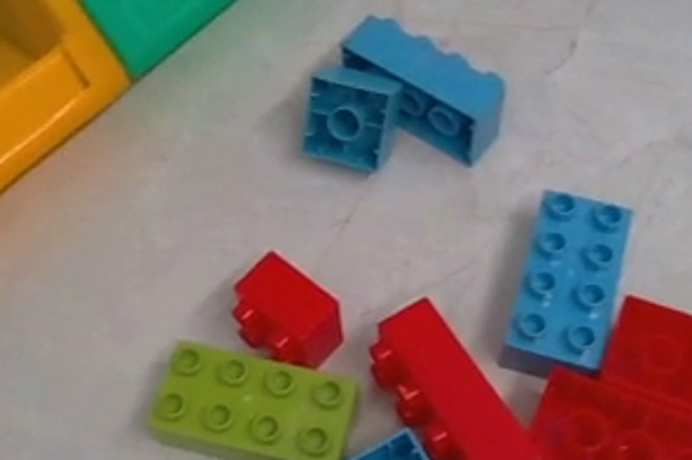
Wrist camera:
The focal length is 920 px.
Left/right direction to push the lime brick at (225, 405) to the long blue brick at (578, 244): right.
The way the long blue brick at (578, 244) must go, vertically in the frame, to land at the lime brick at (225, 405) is down.
